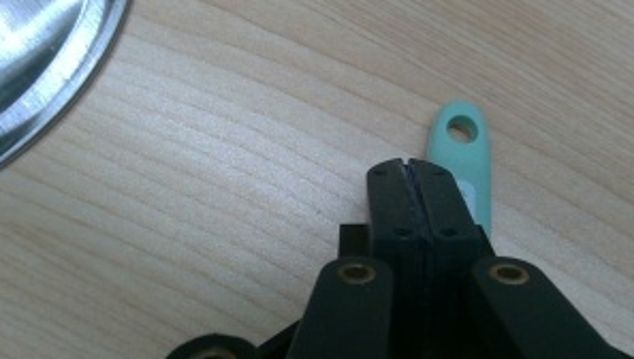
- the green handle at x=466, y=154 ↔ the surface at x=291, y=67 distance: 52 mm
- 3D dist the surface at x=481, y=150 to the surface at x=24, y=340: 116 mm
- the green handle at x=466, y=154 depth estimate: 114 mm
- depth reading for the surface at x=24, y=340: 111 mm
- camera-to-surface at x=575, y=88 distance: 124 mm
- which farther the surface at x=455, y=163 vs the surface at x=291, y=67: the surface at x=291, y=67
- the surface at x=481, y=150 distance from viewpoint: 117 mm
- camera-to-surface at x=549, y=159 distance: 119 mm
